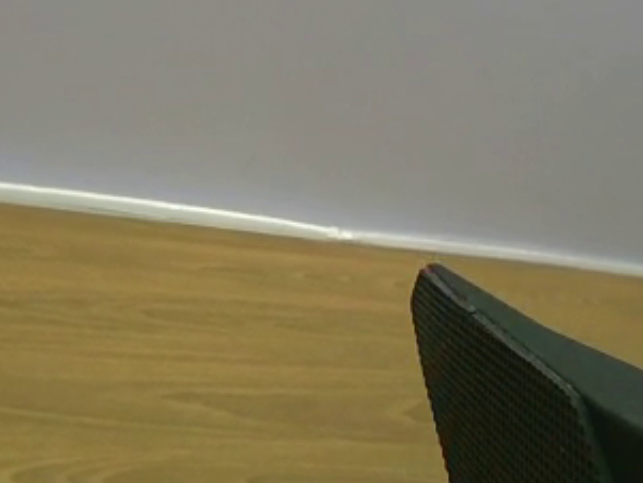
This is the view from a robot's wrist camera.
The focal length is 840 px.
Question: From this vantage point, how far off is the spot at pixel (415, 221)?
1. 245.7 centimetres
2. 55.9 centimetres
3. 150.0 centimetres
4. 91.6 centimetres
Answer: 4

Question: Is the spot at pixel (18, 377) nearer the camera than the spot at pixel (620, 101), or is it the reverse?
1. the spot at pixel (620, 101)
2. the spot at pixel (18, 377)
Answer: 2

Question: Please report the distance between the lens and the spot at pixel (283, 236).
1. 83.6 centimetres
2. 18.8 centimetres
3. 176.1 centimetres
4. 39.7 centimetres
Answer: 1

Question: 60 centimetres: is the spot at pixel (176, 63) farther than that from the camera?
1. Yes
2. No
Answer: 1

